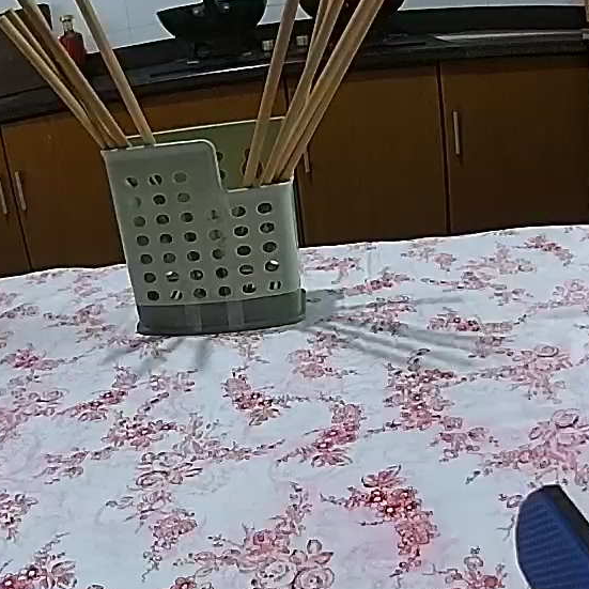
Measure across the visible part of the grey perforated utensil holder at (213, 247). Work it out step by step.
True size: about 12.8 cm
Edges: (123, 244), (295, 217)
Apparent size = sqrt((295 - 123)^2 + (244 - 217)^2) = 174 px
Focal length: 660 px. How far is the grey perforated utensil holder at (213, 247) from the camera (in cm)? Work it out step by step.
Depth = focal length * true size / apparent size = 660 * 12.8 / 174 = 48.6 cm
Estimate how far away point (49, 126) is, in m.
1.650
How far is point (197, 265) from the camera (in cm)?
48.0
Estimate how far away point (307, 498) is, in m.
0.311
